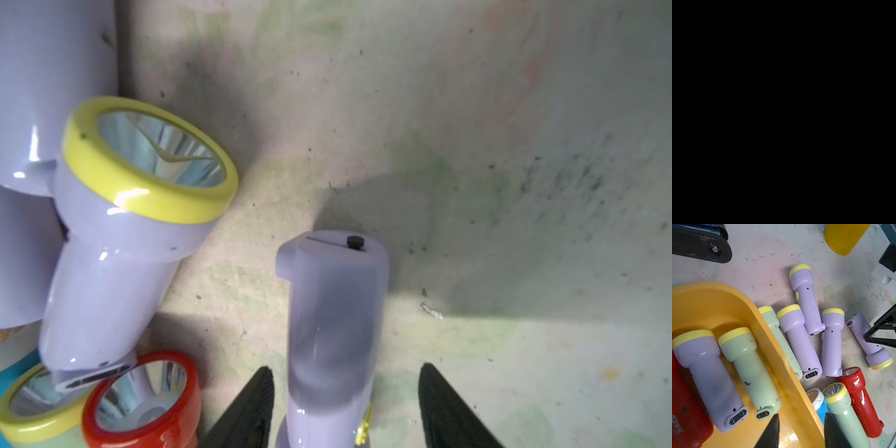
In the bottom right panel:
Suppose you drive the end effector forward by 2 inches. Would you still come up short of the red flashlight at column 861, row 398? Answer yes or no.

Yes

Lateral shift needed to align the end effector with the red flashlight at column 861, row 398?

That's 4.3 inches to the right.

